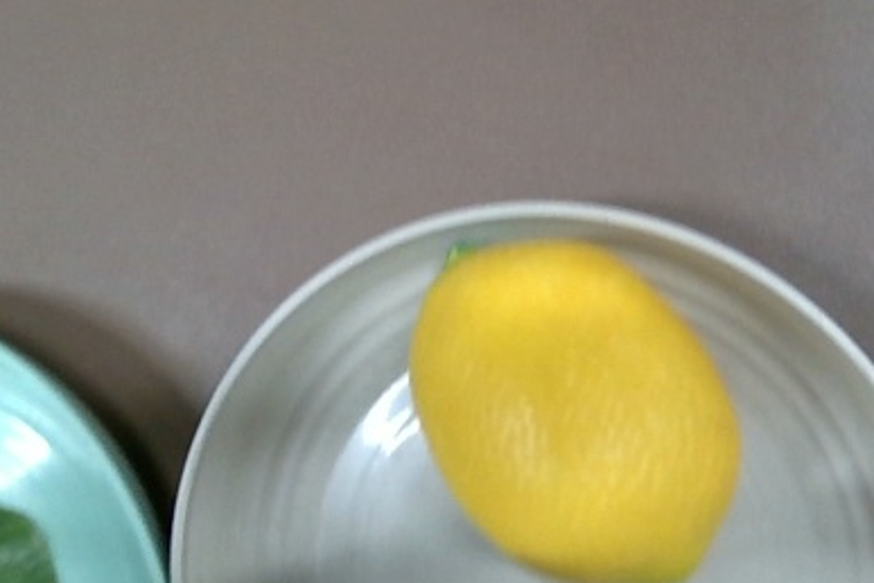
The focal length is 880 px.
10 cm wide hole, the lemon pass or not yes
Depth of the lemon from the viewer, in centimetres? 17.0 cm
